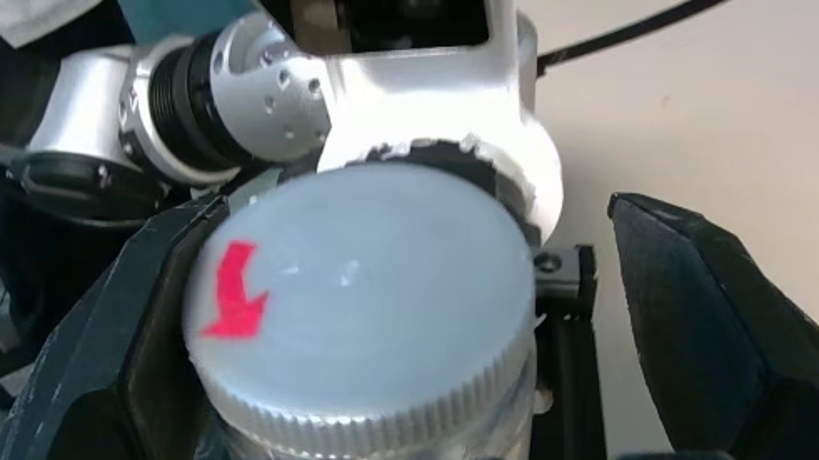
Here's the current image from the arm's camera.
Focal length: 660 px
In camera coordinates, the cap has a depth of 9.3 cm.
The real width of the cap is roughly 5.1 cm.
